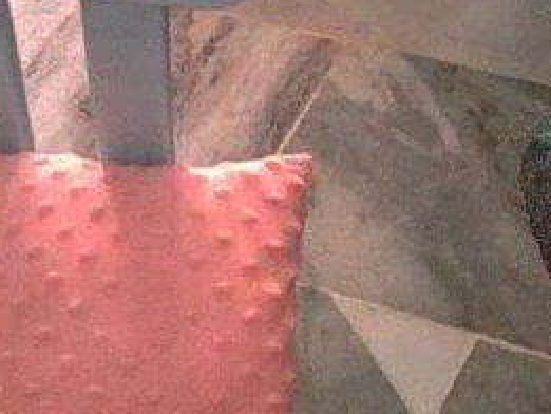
1. What's the distance from my viewpoint to the pillow seen at (104, 387)?
0.388 metres
2. what is distance of the spot at (271, 324) to the camera
0.413 metres
3. what is distance of the spot at (404, 155) to the camera
0.882 metres
4. Estimate the true distance between the spot at (188, 85) and the pillow seen at (104, 387).
0.557 metres
5. Say which is nearer to the lens: the spot at (131, 32) or the spot at (486, 148).
The spot at (131, 32)
6. depth from camera for the spot at (243, 294)
0.416 metres
7. Please give distance of the spot at (271, 324) from the spot at (486, 148).
0.532 metres
